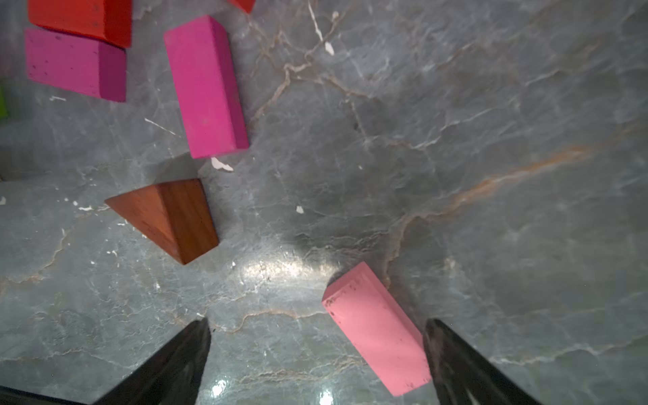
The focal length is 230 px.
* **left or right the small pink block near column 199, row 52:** left
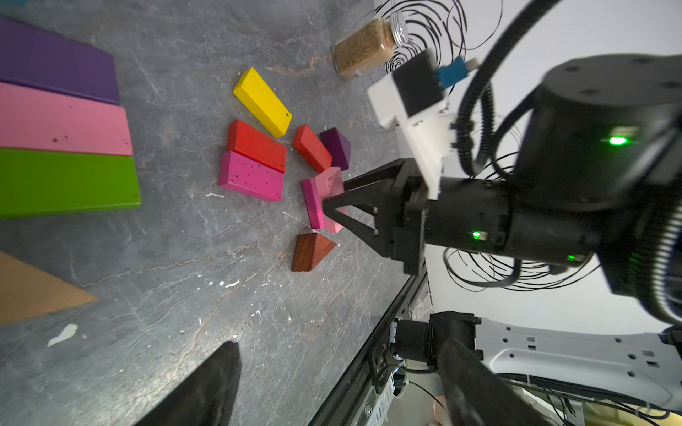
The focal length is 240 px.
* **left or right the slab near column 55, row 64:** left
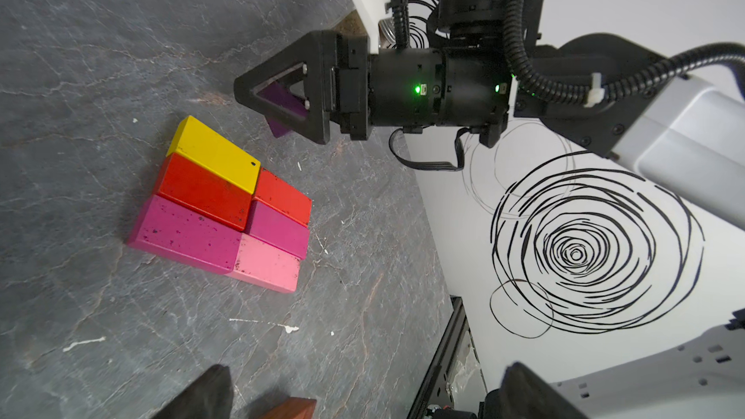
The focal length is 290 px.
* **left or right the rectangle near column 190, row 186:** left
